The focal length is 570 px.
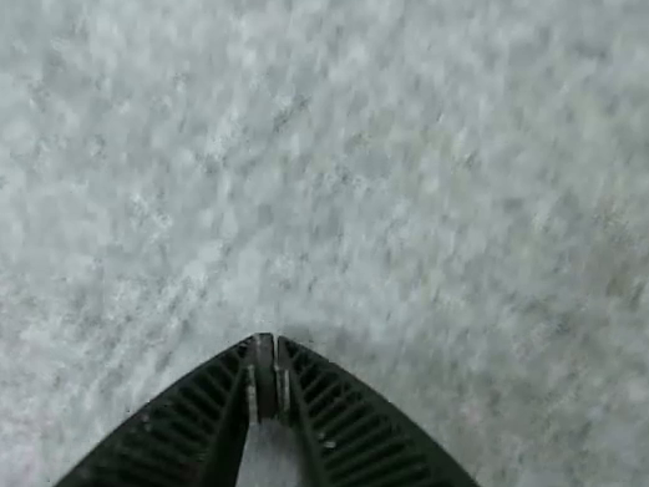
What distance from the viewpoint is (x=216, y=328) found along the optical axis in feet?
0.405

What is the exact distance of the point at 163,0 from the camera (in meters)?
0.124

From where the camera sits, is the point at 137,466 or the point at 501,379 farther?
the point at 501,379

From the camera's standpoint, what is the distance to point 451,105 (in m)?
0.129

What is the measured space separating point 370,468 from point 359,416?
15 millimetres

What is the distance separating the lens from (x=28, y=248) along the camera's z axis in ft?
0.386

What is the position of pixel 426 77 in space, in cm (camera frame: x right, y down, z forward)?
(2.3, -3.7, 12.8)

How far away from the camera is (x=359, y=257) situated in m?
0.128

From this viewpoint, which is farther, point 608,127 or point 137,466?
point 608,127

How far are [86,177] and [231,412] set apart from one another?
6.0 cm

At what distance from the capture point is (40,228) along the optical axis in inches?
4.66

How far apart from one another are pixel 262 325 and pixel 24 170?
61mm

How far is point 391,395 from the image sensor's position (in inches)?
5.07

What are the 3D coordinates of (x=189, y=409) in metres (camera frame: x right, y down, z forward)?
(-0.024, 0.029, 0.098)

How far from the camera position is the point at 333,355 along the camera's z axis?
128 mm

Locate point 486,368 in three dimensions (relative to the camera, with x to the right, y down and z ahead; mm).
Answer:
(37, 28, 130)

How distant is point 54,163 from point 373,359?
0.082 meters

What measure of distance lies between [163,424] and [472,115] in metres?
0.091

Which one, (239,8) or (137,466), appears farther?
(239,8)

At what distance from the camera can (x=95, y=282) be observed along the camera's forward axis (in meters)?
0.119

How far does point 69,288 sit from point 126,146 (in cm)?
3.3
